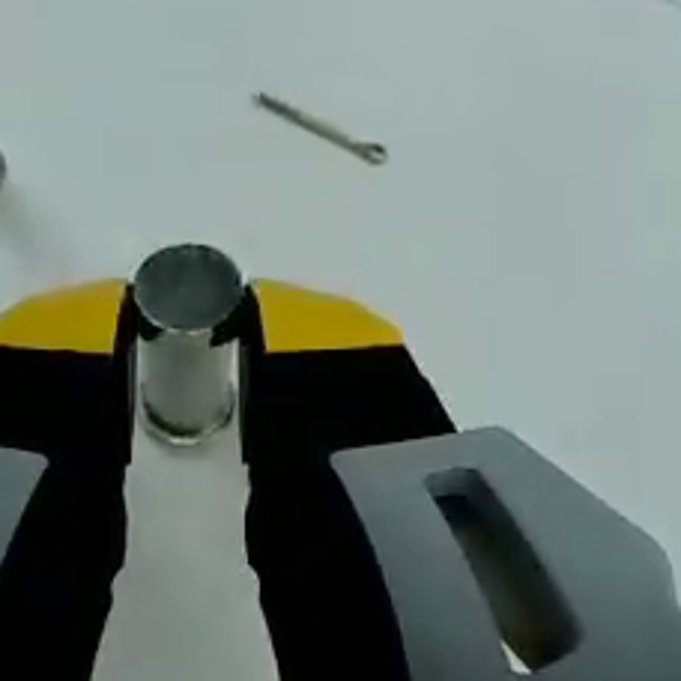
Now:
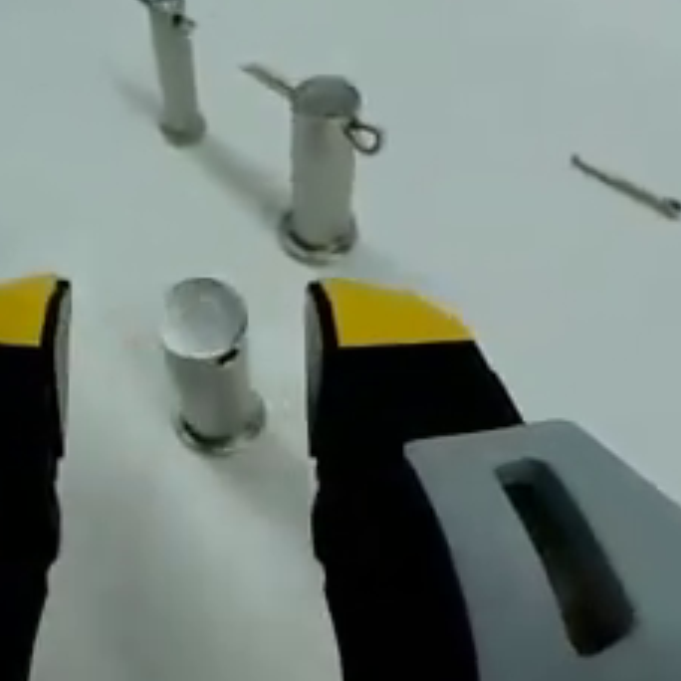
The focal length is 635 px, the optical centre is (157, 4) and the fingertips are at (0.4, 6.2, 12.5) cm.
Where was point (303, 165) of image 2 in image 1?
out of view
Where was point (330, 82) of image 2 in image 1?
out of view
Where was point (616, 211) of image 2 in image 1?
[305, 154]
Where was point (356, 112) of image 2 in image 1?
out of view
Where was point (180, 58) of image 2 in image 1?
out of view
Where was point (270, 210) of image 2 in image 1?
out of view
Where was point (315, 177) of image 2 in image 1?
out of view
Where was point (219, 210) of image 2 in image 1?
out of view
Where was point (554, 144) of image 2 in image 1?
[245, 83]
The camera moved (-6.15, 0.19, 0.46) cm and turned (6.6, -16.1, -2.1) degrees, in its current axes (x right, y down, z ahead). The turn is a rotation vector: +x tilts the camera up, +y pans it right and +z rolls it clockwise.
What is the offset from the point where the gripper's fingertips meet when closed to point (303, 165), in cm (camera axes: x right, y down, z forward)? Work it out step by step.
In image 1: out of view, so can't triangulate
Estimated depth ≈ 17.4 cm
Right of the camera ≈ 4.2 cm
Down from the camera ≈ 4.6 cm
From the fingertips = (right, down, depth) - fingertips = (4.2, 4.6, 17.4) - (0.4, 6.2, 12.5) = (3.8, -1.6, 4.9) cm
Would the fingertips close on that exact spot? no
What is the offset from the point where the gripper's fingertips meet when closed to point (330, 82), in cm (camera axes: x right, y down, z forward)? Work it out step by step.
In image 1: out of view, so can't triangulate
Estimated depth ≈ 17.0 cm
Right of the camera ≈ 4.8 cm
Down from the camera ≈ 2.2 cm
From the fingertips = (right, down, depth) - fingertips = (4.8, 2.2, 17.0) - (0.4, 6.2, 12.5) = (4.4, -4.0, 4.5) cm
Would the fingertips close on that exact spot? no
